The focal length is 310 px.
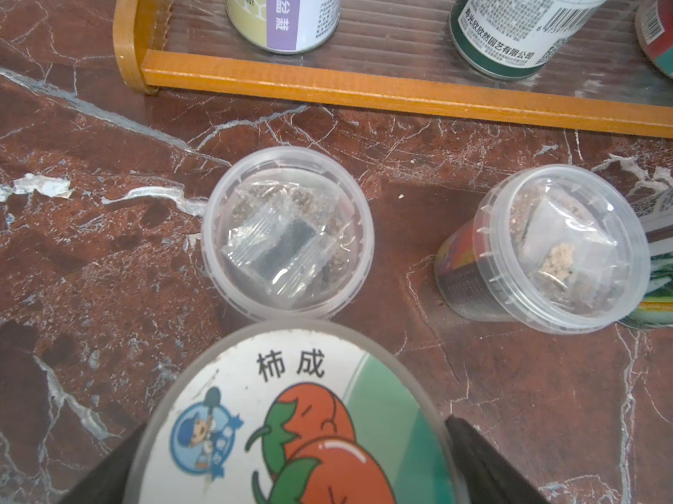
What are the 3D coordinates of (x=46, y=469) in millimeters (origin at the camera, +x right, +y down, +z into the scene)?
(-141, 99, 134)

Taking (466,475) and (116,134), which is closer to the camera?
(466,475)

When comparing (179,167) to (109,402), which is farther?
(179,167)

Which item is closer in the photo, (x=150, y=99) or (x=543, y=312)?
(x=543, y=312)

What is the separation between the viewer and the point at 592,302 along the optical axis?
0.468 ft

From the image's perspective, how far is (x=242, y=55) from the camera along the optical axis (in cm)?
20.9

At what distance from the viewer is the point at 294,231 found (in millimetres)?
125

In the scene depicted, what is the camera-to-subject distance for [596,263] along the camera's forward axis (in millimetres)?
149

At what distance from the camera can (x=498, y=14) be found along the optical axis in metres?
0.20

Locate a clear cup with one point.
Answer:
[288,234]

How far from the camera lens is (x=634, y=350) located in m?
0.21

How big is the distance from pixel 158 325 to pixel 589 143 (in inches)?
12.27

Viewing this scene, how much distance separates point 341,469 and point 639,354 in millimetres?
231

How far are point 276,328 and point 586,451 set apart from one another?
0.21 m

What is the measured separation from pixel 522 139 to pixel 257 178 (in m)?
0.20

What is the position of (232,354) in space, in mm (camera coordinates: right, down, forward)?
(-30, 28, 87)

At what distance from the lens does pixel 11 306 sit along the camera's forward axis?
0.15 metres

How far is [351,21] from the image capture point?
233 millimetres
